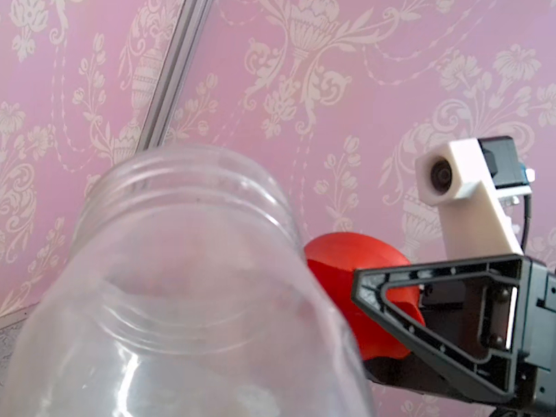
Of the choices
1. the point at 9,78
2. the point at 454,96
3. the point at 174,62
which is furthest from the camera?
the point at 174,62

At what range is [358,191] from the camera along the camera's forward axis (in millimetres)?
781

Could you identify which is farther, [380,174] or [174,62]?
[174,62]

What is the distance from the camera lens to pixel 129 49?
71.8 centimetres

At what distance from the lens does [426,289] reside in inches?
11.65

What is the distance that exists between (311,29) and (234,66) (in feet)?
0.44

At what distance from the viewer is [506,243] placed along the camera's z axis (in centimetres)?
28.2

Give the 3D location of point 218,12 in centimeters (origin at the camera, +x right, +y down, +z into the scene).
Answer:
(-10.9, -30.7, 81.7)

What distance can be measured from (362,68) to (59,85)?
0.45 metres

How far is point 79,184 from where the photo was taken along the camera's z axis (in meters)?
0.73

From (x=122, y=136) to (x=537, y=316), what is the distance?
0.70 metres

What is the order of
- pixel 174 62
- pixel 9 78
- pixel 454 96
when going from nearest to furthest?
pixel 9 78 → pixel 454 96 → pixel 174 62

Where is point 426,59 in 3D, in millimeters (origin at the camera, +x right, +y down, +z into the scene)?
(196, -191, 740)

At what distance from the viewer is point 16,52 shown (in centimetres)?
52.4

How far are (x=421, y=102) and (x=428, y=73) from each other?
1.44 inches

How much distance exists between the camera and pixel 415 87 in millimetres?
747

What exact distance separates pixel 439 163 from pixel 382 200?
0.46m

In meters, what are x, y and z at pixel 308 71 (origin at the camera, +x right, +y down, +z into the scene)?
(0.039, -0.198, 0.785)

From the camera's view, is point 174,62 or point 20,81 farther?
point 174,62

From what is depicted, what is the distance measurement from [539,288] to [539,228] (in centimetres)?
52.1

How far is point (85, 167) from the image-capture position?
2.397ft

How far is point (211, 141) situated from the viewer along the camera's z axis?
2.771 ft
